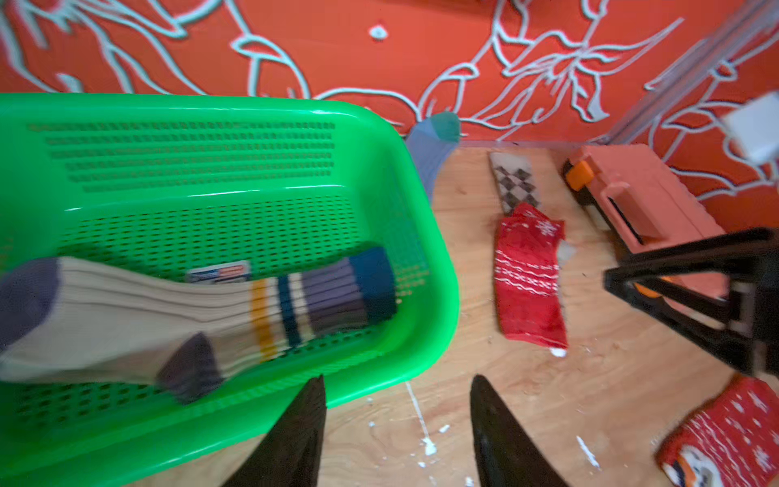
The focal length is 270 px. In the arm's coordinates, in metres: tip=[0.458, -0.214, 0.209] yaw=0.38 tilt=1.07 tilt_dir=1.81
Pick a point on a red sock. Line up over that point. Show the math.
Red sock: at (528, 239)
Where the gripper would land: (343, 414)
Offset right in the picture ≈ 0.223 m
Offset up in the picture ≈ 0.187 m
Picture right, in the arm's axes = (cos(yaw), sin(yaw)) = (cos(0.38), sin(0.38)) = (0.929, 0.371)
Picture up, in the arm's axes = (-sin(yaw), cos(yaw)) = (-0.371, 0.929)
Move = offset right * picture right + offset up * picture up = 0.223 * (0.929, 0.371) + 0.187 * (-0.371, 0.929) = (0.138, 0.256) m
New position = tip + move = (0.458, -0.214) + (0.138, 0.256) = (0.596, 0.042) m
Length of the move = sqrt(0.138^2 + 0.256^2) = 0.291 m
Lined up to begin with (within 0.02 m)? 0.291 >= 0.02, so no
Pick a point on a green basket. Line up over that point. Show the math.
Green basket: at (158, 186)
Where the gripper would land: (343, 414)
Offset right in the picture ≈ -0.209 m
Offset up in the picture ≈ 0.186 m
Picture right, in the arm's axes = (cos(yaw), sin(yaw)) = (cos(0.38), sin(0.38)) = (0.929, 0.371)
Picture up, in the arm's axes = (-sin(yaw), cos(yaw)) = (-0.371, 0.929)
Move = offset right * picture right + offset up * picture up = -0.209 * (0.929, 0.371) + 0.186 * (-0.371, 0.929) = (-0.263, 0.095) m
New position = tip + move = (0.458, -0.214) + (-0.263, 0.095) = (0.195, -0.119) m
Length of the move = sqrt((-0.263)^2 + 0.095^2) = 0.280 m
Lined up to begin with (within 0.02 m)? 0.280 >= 0.02, so no
